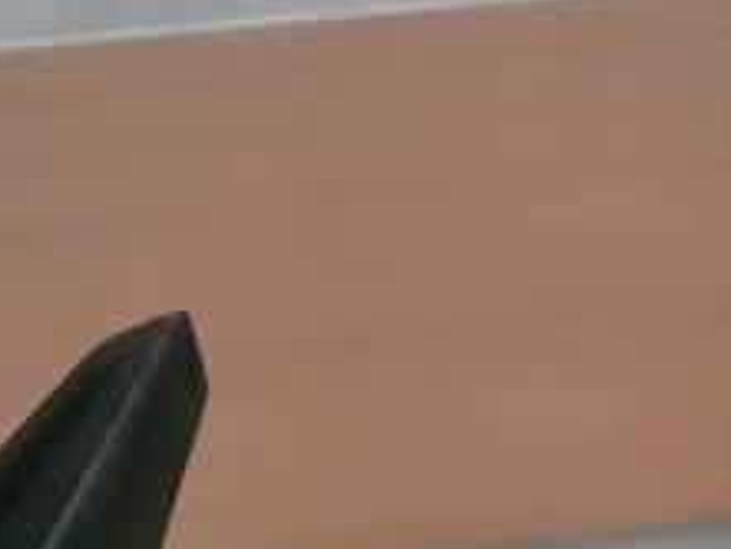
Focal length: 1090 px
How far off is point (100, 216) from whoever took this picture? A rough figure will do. 24 inches
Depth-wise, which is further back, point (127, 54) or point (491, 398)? point (127, 54)
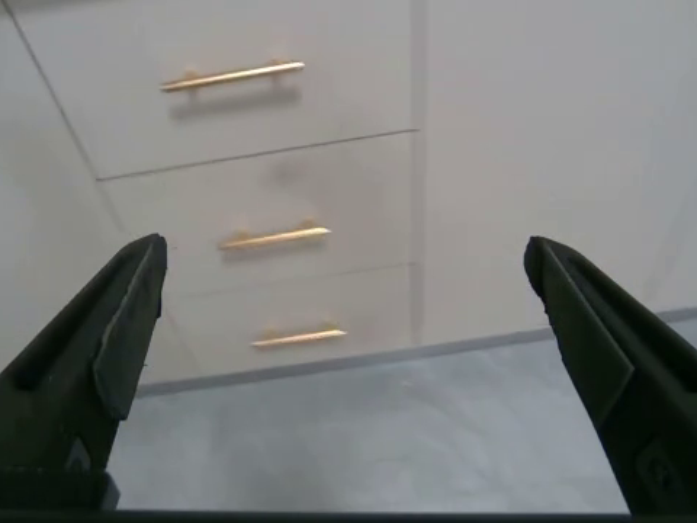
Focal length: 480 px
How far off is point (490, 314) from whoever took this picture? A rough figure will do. 37 inches
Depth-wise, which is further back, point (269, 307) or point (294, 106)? point (269, 307)
